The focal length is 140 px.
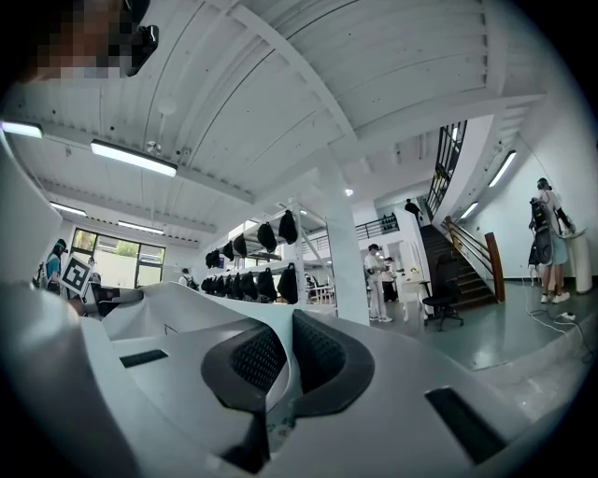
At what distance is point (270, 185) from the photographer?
2.172 meters

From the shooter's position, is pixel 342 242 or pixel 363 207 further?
pixel 363 207

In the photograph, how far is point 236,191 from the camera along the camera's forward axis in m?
2.181

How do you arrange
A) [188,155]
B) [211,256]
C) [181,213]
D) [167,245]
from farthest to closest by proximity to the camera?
1. [167,245]
2. [181,213]
3. [211,256]
4. [188,155]

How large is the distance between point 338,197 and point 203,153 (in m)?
1.772

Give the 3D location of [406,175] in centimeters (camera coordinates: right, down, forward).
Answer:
(477.1, -283.5, 497.4)

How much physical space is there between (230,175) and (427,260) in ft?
12.058

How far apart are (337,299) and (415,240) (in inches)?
92.95

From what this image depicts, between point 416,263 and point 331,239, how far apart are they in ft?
8.365

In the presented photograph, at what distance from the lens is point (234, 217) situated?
2884 millimetres

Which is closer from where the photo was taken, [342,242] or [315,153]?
[342,242]

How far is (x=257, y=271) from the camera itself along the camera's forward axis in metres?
1.204

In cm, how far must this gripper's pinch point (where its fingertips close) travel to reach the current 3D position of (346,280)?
119.8

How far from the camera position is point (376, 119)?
117.3cm

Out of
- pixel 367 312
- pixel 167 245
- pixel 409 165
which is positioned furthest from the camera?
pixel 409 165

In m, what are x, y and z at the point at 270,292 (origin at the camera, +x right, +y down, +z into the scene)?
(-0.200, 0.385, 1.005)

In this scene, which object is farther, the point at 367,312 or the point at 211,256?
the point at 211,256

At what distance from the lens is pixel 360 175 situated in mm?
5592

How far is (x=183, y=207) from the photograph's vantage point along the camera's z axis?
249.0 cm

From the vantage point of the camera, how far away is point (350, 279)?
116.3 centimetres

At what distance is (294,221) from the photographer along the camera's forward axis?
1.013 meters

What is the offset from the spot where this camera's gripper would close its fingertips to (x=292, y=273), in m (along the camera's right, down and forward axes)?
(-0.024, 0.161, 0.816)

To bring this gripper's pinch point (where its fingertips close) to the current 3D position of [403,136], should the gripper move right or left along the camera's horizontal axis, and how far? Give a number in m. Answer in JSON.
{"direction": "right", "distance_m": 1.140}

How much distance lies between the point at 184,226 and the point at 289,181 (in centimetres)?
285.7

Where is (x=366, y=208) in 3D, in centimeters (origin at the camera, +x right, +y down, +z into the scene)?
(345.5, -160.8, 659.0)

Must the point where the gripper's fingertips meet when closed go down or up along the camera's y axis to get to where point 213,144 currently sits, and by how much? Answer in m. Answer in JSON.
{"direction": "up", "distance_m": 1.221}

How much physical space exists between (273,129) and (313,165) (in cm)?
64.5
